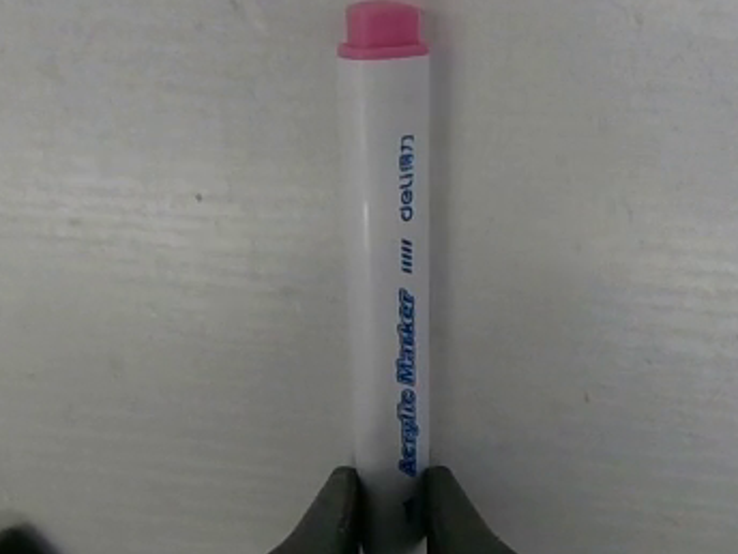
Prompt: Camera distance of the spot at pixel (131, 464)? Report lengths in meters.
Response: Approximately 0.154 m

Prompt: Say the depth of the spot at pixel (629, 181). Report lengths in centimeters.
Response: Approximately 12.6 cm

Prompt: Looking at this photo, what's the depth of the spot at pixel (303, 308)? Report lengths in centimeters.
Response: Approximately 14.0 cm

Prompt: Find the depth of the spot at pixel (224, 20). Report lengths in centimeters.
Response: Approximately 12.8 cm

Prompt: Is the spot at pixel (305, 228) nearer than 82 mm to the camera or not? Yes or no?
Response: No

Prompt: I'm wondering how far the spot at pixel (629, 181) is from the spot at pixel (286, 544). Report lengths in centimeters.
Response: Approximately 7.2 cm

